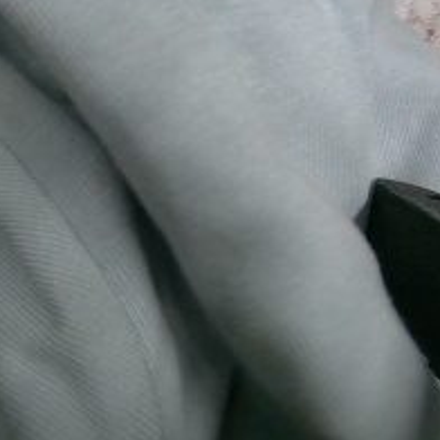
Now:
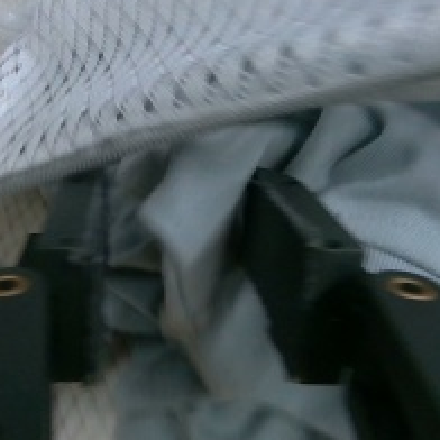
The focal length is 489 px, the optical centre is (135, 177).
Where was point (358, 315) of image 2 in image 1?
on the gripper
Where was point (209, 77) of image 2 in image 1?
moved
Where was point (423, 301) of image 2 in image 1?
on the gripper
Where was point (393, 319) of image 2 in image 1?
on the gripper
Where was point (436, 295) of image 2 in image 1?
on the gripper
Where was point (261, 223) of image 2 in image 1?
on the gripper
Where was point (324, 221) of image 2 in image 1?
on the gripper
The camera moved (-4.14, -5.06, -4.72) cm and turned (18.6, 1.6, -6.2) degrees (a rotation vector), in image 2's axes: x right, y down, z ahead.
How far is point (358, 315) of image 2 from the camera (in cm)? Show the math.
In image 1: it moves with the camera, so can't triangulate
Depth by eye ≈ 6.9 cm
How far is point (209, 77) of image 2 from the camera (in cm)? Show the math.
In image 1: it moved, so can't triangulate
Depth by eye ≈ 8.3 cm
